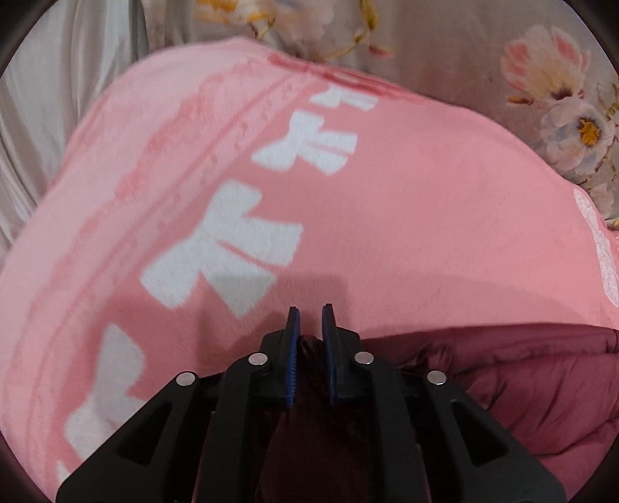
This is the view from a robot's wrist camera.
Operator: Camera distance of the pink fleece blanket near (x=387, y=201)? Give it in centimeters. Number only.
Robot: 19.6
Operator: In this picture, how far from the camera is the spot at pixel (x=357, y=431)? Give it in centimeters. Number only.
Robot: 8.7
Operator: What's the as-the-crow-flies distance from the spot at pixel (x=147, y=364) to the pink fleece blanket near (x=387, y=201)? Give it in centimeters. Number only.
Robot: 21.5
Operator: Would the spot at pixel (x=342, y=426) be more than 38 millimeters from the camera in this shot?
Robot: yes
